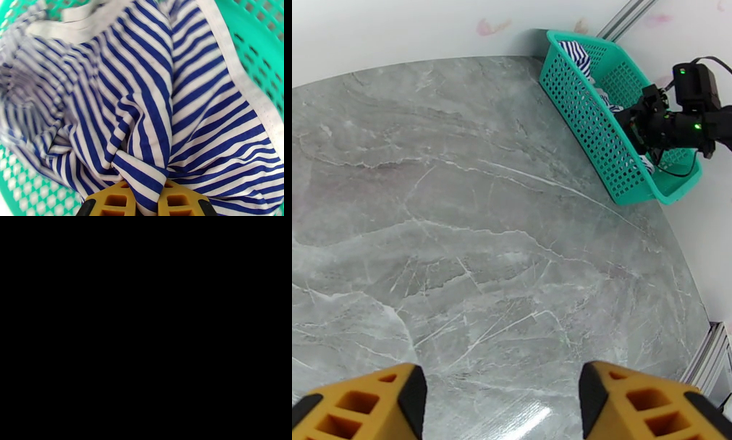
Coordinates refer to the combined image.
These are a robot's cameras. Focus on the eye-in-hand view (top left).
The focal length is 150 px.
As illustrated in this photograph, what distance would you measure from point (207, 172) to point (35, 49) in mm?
197

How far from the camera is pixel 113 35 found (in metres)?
0.110

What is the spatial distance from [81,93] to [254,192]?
0.167 meters

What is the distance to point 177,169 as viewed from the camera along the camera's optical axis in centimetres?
10.0

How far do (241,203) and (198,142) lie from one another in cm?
7.1

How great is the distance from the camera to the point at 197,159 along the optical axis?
3.85 inches

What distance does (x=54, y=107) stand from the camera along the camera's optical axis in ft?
0.376

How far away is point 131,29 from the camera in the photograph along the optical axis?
0.109m

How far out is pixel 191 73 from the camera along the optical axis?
10.2 cm

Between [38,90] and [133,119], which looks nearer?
[133,119]

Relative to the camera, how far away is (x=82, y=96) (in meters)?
0.112

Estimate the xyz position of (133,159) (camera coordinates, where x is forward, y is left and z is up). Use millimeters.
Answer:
(75, 7, -26)

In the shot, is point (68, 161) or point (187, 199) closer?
point (187, 199)

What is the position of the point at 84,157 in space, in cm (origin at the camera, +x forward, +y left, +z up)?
(9.5, 4.3, -3.4)

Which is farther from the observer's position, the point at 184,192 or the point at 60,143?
the point at 60,143

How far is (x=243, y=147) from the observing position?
9.5cm

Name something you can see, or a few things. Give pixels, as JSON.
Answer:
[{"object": "teal basket", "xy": [263, 35]}, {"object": "striped shirt", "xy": [142, 88]}]
